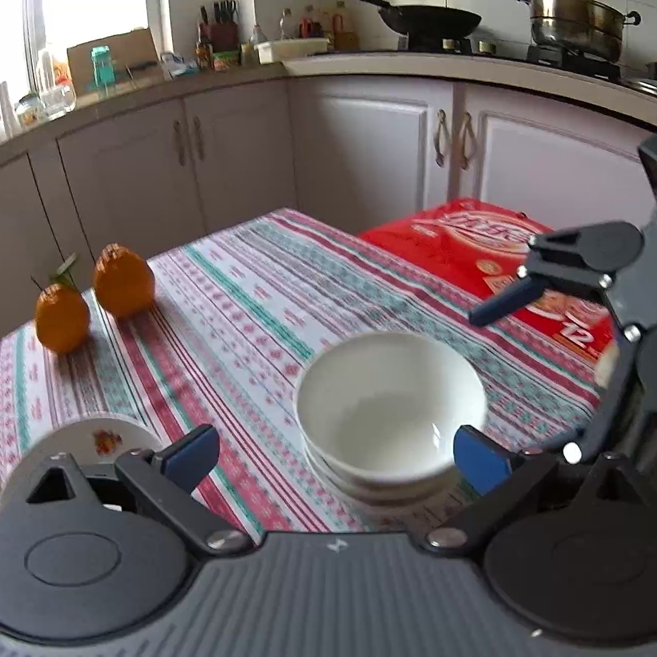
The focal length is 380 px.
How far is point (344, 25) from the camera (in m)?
1.178
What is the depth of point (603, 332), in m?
0.403
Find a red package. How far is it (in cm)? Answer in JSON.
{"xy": [471, 242], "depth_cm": 56.6}
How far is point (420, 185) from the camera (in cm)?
90.9
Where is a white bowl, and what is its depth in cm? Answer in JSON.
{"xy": [381, 405], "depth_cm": 25.1}
